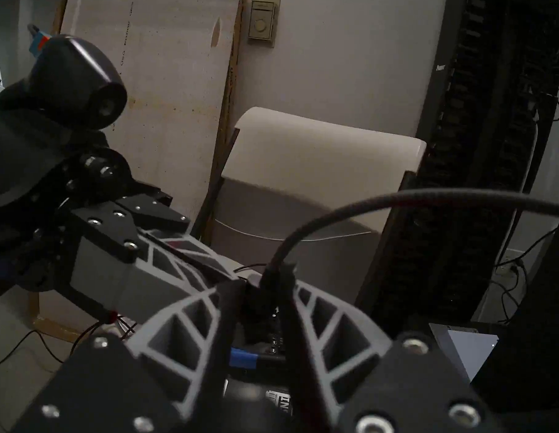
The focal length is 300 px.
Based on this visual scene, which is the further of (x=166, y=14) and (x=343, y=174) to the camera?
(x=166, y=14)

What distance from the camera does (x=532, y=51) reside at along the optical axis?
26.52 inches

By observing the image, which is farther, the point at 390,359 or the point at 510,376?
the point at 510,376

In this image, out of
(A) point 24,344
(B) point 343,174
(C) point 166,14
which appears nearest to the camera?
(B) point 343,174

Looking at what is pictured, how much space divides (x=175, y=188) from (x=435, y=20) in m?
0.941

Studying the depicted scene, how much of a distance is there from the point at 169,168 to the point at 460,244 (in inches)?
36.63

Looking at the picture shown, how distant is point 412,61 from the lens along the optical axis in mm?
865

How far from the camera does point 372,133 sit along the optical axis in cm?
68.9

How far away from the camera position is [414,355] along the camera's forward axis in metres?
0.070

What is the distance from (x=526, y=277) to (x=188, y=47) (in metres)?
1.455

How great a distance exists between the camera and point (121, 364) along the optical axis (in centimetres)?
6.3

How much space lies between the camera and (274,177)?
0.785 metres

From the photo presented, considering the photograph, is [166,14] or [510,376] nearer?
[510,376]

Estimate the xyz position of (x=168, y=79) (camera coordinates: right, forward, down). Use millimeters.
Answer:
(-326, 830, -408)

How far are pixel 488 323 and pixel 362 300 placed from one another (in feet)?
2.244

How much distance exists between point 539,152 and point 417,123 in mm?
387

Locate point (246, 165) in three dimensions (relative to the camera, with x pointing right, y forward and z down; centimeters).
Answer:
(-8.8, 80.4, -14.1)

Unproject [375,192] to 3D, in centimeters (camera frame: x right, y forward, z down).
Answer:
(20.7, 64.3, -5.1)

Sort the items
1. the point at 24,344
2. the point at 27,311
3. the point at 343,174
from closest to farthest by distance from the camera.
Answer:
the point at 343,174, the point at 24,344, the point at 27,311

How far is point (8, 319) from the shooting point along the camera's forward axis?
0.945 m

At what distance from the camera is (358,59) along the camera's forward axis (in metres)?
0.879

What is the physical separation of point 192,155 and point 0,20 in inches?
33.16

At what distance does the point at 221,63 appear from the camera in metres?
0.817
